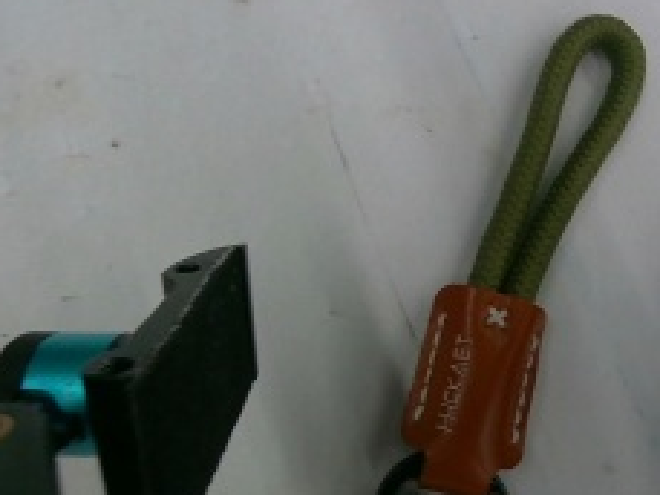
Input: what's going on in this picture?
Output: a green cord loop with a brown leather holder lies on a pale, scuffed surface, with a black and teal gripper part at the lower left.
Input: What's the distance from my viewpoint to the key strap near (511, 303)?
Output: Estimated at 11.9 centimetres.
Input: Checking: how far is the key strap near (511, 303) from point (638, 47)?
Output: Around 6.6 centimetres, point to point.
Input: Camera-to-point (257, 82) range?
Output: Point (257, 82) sits about 14.7 centimetres away.
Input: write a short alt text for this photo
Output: a green cord key strap with stitched brown leather on a whitish surface, beside a black gripper.
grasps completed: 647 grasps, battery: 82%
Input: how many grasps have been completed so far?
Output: 647 grasps have been completed so far.
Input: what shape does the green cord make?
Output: a long, narrow loop
